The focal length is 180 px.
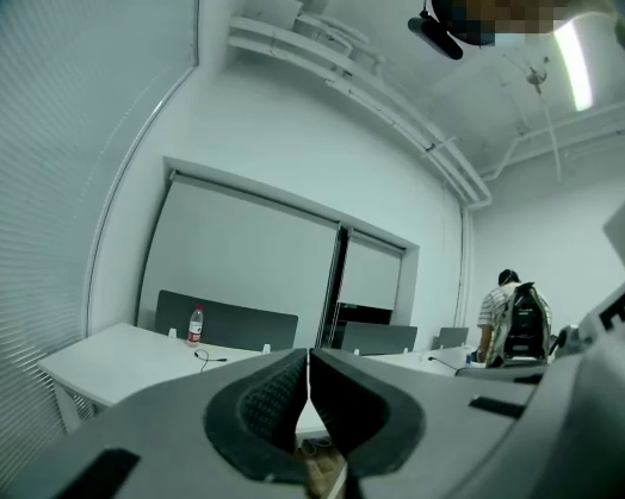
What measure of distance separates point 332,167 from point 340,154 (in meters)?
0.19

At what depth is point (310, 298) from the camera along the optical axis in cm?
128.8

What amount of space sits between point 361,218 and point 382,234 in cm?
30.7

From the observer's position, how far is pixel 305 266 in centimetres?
131.2

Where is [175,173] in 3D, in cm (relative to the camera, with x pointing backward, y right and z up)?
(-102.6, -95.9, 55.1)

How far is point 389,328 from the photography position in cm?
127.9

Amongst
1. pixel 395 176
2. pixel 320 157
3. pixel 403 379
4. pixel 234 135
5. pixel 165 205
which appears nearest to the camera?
pixel 403 379

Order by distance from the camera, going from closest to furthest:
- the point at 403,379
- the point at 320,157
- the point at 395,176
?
1. the point at 403,379
2. the point at 320,157
3. the point at 395,176

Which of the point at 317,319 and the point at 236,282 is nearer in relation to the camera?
the point at 236,282

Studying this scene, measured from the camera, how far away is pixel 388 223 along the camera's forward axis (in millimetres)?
1518

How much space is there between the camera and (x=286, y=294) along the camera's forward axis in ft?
4.01

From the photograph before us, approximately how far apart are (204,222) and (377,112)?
5.937ft

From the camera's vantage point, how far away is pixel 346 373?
0.07m

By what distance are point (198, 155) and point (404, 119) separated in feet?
6.46

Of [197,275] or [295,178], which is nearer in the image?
[197,275]

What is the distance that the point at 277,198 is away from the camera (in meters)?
1.27

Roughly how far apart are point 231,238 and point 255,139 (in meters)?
0.73

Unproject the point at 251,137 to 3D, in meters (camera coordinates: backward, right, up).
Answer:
(-1.132, -0.435, 0.811)

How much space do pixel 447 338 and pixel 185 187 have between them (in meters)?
2.82

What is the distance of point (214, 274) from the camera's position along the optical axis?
3.450 ft

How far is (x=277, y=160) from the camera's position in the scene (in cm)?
118.6

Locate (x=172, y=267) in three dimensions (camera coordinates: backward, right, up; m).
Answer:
(-0.949, -0.885, -0.107)
